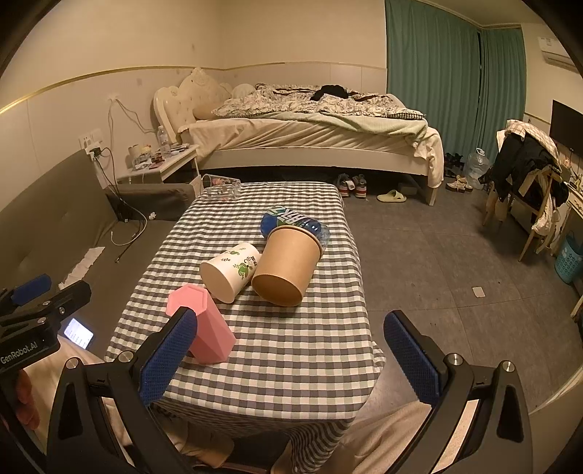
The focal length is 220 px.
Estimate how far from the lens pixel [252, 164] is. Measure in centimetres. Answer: 151 centimetres.
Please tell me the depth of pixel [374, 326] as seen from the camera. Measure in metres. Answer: 0.84 metres.
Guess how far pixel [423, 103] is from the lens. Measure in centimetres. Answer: 220 centimetres.
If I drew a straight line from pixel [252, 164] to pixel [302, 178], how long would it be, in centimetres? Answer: 48 centimetres.
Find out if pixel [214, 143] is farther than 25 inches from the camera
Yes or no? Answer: Yes.
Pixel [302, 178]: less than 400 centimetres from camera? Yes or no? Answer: Yes.
